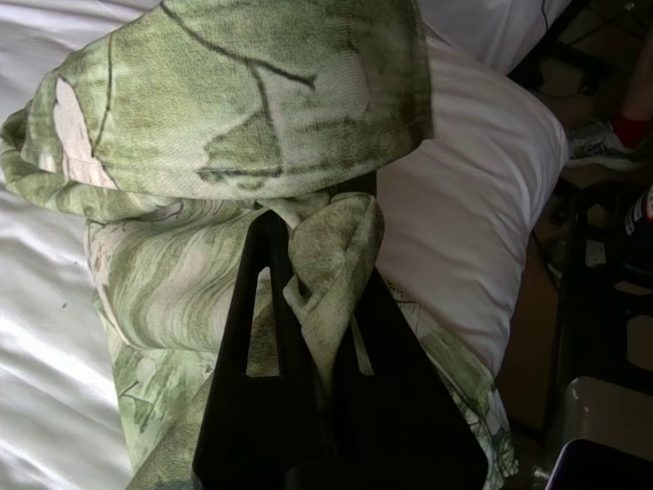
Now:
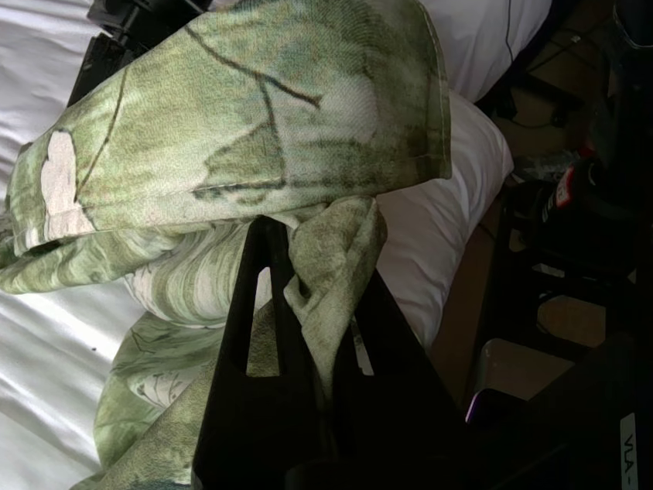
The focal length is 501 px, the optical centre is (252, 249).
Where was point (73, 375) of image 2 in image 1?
[107, 450]
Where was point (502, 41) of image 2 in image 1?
[538, 8]
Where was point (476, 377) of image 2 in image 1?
[562, 421]
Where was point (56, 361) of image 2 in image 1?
[86, 433]
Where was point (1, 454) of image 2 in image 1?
out of view
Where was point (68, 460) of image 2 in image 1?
out of view
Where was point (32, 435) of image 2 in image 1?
out of view
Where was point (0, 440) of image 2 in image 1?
out of view
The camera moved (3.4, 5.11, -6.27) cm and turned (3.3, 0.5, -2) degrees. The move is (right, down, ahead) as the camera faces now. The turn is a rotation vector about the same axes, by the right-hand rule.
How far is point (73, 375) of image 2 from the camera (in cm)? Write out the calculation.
In image 1: (107, 450)
Lens distortion: small
With the camera's turn undone = (107, 450) rotated by (-3.3, -0.5, 2) degrees = (91, 479)
Parallax in y = 479 - 375 = 104 px
Pixels from centre = 479 - 249 = 230 px
Depth = (focal length × move down - pixels from centre × move ahead) / parallax = (501 × 5.11 - 230 × (-6.27)) / 104 = (2560.11 - (-1442.1)) / 104 = 4002.21 / 104 = 38.5 cm
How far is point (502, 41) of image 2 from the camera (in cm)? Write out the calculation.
In image 1: (538, 8)
Lens distortion: small
With the camera's turn undone = (538, 8) rotated by (-3.3, -0.5, 2) degrees = (533, 53)
Parallax in x = 533 - 502 = 31 px
Pixels from centre = 533 - 252 = 281 px
Depth = (focal length × move right - pixels from centre × move ahead) / parallax = (501 × 3.4 - 281 × (-6.27)) / 31 = (1703.4 - (-1761.87)) / 31 = 3465.27 / 31 = 111.8 cm
